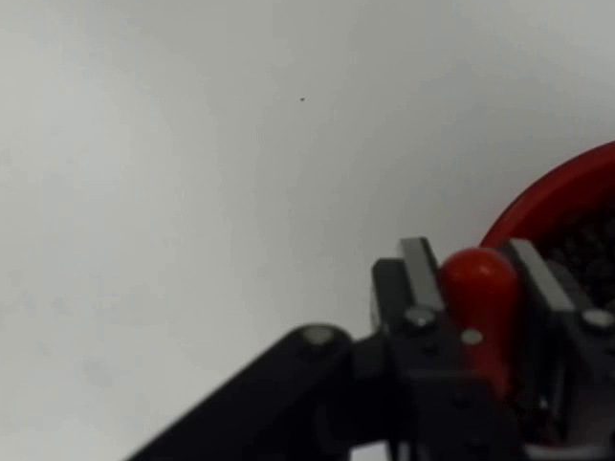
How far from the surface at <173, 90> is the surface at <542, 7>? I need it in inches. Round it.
7 in.
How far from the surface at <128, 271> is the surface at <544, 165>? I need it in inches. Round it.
8 in.
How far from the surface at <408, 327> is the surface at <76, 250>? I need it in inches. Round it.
10 in.
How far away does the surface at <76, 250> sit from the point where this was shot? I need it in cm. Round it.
34 cm.
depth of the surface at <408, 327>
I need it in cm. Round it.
13 cm.
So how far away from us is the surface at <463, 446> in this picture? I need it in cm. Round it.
9 cm.
